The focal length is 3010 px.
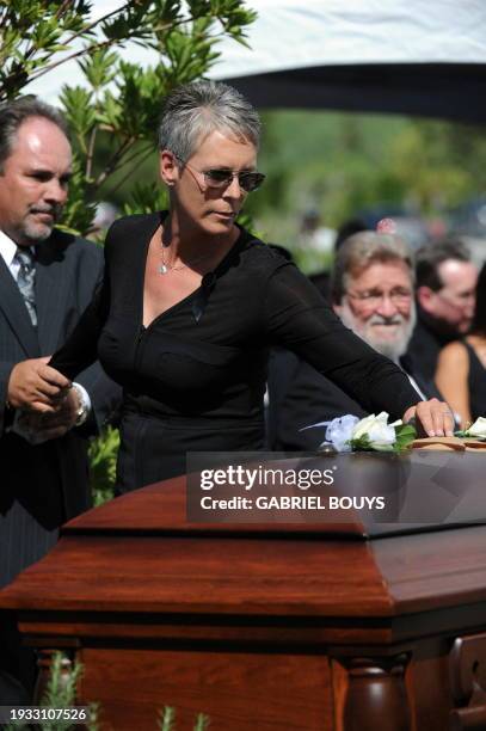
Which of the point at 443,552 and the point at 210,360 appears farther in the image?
the point at 210,360

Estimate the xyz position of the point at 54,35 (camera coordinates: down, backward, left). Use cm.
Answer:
(-98, -895, 56)

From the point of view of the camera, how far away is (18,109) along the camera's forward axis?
955 cm

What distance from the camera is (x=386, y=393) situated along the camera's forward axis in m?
7.23

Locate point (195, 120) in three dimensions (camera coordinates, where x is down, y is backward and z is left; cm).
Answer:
(-60, -740, 12)

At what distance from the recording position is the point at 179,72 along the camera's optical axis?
36.4ft

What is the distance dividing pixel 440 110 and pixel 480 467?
41.8 ft

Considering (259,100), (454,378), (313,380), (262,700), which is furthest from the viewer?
(259,100)

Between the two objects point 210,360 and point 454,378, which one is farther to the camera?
point 454,378

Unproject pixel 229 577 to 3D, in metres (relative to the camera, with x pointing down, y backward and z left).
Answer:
(0.41, -5.87, 0.03)

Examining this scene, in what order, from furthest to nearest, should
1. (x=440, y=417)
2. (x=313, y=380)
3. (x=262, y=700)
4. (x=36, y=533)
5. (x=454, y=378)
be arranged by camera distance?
(x=454, y=378) → (x=313, y=380) → (x=36, y=533) → (x=440, y=417) → (x=262, y=700)

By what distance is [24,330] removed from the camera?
352 inches

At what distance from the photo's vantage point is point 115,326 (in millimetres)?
7605

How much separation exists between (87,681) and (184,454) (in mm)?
1367

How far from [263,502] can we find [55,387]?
6.35 ft

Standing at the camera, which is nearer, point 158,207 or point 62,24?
point 62,24

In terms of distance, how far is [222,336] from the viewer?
734cm

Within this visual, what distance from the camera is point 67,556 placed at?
628 cm

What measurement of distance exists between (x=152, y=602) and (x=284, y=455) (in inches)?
39.4

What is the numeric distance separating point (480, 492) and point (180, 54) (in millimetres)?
4671

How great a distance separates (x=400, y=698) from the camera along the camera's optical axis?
223 inches

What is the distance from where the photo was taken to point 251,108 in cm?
751

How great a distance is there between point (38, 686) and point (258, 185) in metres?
1.72
